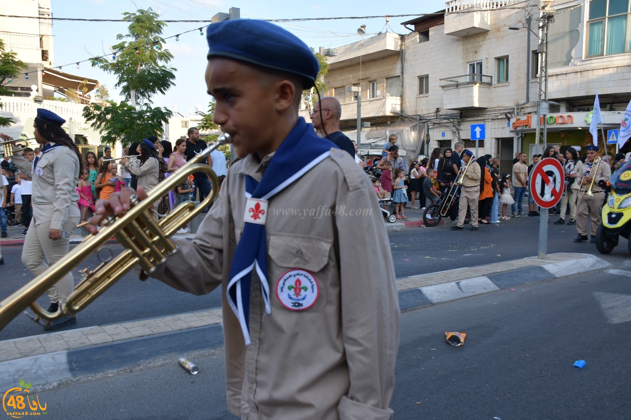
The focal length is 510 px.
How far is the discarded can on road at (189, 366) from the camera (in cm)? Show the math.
Edges: (178, 358), (197, 373)
Real size ≈ 17.9 cm
Size in pixels = √((197 − 178)² + (373 − 358)²) = 24 px
Distance = focal length × real size ÷ size in pixels = 510 × 17.9 ÷ 24 = 380.4 cm
